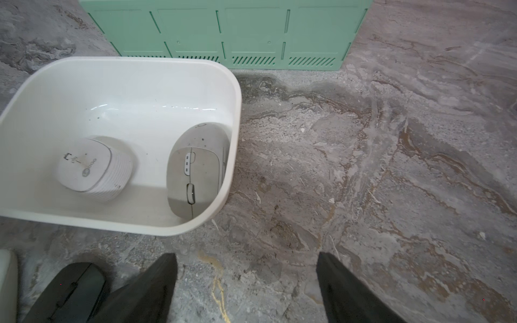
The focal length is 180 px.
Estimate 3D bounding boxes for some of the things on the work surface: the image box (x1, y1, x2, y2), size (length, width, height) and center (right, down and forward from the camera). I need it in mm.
white plastic object: [56, 138, 132, 202]; [67, 52, 44]; [-179, 11, 198] mm

